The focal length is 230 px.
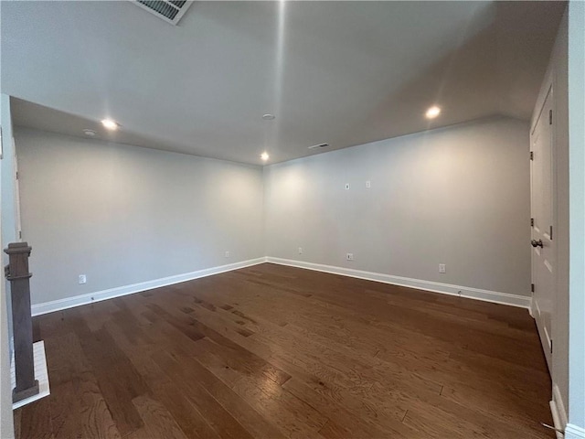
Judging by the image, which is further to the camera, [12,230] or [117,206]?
[117,206]

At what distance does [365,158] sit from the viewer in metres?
4.21

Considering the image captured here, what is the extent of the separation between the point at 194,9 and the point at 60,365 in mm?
2873

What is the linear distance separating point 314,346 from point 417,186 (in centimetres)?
286

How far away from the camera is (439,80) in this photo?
2.10 m

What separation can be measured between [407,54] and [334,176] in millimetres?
2923

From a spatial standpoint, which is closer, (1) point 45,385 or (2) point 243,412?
(2) point 243,412

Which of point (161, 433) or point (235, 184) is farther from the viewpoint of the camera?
point (235, 184)

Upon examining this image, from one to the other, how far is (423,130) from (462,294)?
2444mm

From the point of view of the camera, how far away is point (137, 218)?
3.87m

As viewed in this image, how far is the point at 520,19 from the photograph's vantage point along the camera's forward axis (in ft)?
4.61

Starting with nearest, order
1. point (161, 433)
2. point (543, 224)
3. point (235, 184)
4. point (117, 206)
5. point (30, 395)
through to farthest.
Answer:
point (161, 433)
point (30, 395)
point (543, 224)
point (117, 206)
point (235, 184)

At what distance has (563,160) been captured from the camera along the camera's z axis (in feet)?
4.27

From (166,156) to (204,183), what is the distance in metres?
0.81

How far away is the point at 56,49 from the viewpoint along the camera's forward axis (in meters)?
1.60

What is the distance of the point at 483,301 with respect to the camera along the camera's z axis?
10.0 ft

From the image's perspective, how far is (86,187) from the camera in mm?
3391

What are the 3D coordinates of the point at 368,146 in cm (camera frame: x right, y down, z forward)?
(137, -130, 416)

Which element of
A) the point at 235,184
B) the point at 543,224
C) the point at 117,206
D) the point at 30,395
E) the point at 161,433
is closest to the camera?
the point at 161,433

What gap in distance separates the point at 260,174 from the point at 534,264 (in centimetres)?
507

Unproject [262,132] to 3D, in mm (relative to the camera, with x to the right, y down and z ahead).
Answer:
(-435, -1278, 3404)

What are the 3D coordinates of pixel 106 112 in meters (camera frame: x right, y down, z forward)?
(-2.07, -1.19, 2.59)

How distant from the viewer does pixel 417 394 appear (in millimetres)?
1562
